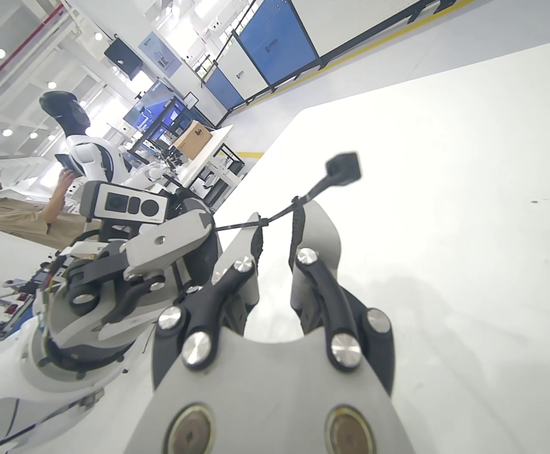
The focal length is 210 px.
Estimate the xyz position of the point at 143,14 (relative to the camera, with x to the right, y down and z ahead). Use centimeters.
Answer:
(-253.6, -379.1, 356.4)

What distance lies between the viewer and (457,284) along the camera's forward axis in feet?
0.546

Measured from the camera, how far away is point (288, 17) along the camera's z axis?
2.318 m

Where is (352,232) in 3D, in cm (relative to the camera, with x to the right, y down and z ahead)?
(10.0, 2.1, 25.9)

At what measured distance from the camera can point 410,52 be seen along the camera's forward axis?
147.1 cm

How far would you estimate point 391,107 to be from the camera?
13.53 inches

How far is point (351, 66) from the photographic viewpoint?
77.44 inches

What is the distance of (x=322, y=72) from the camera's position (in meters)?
2.369

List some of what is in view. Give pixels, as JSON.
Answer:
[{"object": "zip tie", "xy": [281, 213]}]

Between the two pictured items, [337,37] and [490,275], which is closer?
[490,275]

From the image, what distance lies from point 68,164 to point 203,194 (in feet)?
4.746

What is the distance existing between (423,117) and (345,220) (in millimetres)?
192

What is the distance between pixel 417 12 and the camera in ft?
5.417

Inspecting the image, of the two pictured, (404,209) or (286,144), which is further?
(286,144)

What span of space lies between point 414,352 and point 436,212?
0.139 metres

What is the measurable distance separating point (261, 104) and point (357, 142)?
362.6 centimetres

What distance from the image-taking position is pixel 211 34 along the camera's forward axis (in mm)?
4002

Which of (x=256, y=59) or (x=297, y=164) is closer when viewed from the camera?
(x=297, y=164)
